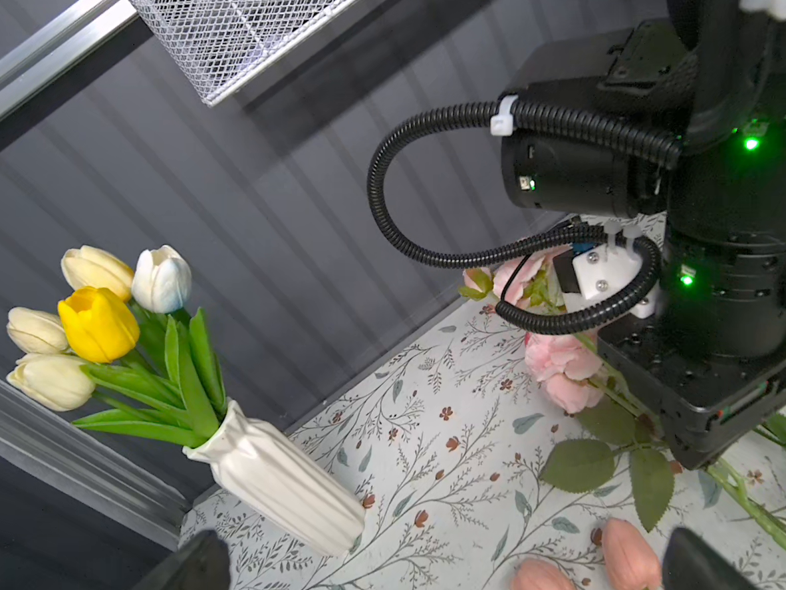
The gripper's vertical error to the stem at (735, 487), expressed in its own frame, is 16 cm down.
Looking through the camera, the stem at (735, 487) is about 31 cm away.
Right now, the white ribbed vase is 33 cm from the gripper tips.
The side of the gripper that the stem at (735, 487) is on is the right.
